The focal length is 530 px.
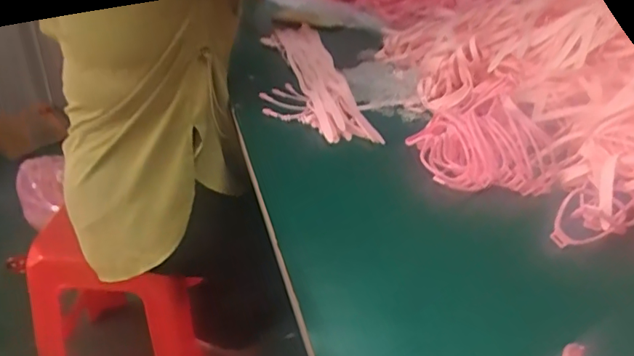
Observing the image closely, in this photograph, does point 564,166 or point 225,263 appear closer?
point 564,166

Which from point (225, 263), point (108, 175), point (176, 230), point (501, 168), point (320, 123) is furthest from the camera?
point (176, 230)

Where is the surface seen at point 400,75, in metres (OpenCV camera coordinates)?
(0.146, -0.179, 0.929)

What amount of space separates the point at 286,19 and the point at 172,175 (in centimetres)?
52.3

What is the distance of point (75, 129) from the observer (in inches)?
34.74

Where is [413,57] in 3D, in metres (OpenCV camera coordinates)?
(0.176, -0.221, 0.973)

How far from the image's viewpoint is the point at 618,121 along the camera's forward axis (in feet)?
2.165

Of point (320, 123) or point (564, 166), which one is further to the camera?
point (320, 123)

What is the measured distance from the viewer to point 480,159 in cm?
67.3

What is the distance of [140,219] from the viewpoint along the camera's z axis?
107.1 cm

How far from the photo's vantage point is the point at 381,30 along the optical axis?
1184 millimetres

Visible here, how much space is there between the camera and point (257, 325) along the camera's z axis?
1.147 metres

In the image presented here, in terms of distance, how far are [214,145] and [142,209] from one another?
244mm

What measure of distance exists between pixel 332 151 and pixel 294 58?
0.369 meters

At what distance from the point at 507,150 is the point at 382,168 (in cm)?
16.1

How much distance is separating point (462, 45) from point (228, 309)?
2.242 feet

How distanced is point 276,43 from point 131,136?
391mm

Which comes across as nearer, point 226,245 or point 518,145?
point 518,145

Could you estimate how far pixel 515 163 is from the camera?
66.5 centimetres

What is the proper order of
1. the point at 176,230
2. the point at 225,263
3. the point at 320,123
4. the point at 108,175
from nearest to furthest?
the point at 320,123 → the point at 108,175 → the point at 225,263 → the point at 176,230

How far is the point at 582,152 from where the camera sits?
2.210 ft

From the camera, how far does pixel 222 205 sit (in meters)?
0.918

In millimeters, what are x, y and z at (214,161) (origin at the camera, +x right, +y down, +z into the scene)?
(-184, -29, 953)
